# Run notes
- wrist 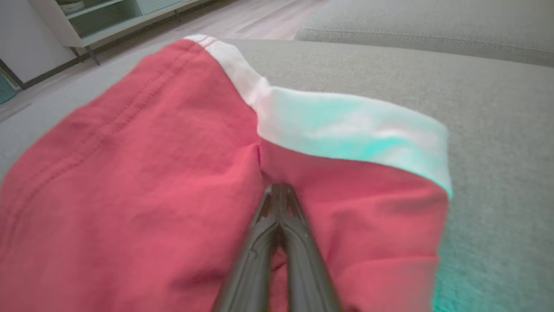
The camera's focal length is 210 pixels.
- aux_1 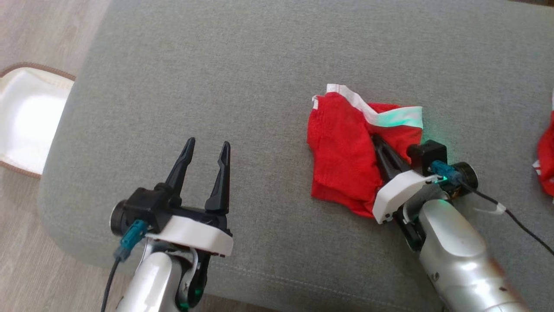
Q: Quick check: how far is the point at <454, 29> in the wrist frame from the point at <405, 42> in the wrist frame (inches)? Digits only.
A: 2.9
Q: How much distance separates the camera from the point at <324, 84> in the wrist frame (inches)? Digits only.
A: 6.9
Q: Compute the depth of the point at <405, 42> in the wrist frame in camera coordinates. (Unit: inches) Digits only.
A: 14.3
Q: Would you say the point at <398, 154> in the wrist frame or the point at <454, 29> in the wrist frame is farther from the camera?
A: point at <454, 29> in the wrist frame
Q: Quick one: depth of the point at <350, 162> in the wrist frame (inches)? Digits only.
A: 3.2
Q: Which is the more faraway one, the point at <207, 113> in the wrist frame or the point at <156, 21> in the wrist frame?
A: point at <156, 21> in the wrist frame
